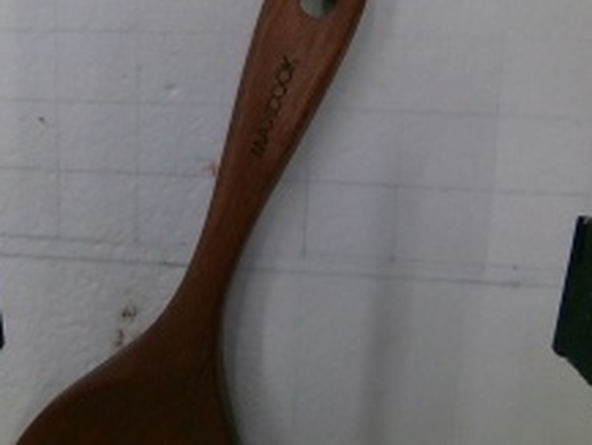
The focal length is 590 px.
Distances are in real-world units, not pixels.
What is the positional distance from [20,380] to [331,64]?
13.0cm

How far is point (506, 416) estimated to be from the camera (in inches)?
6.83

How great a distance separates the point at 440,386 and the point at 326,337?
3.4 centimetres

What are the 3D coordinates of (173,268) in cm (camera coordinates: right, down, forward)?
(-3.5, 1.3, 16.7)

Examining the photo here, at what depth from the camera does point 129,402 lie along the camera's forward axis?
0.527 feet

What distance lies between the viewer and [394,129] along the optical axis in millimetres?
161

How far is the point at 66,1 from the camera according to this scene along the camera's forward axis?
155 mm

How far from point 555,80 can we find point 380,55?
0.044 metres

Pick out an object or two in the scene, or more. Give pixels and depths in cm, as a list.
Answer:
- wooden spoon (214, 288): 15.5 cm

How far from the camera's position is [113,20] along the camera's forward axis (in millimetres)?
156

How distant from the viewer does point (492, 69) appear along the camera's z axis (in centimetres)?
15.8

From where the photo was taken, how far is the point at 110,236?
16.5 cm

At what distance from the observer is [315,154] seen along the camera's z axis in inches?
6.37

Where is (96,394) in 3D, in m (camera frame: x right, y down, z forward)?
(-0.055, 0.048, 0.160)

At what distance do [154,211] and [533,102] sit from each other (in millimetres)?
104
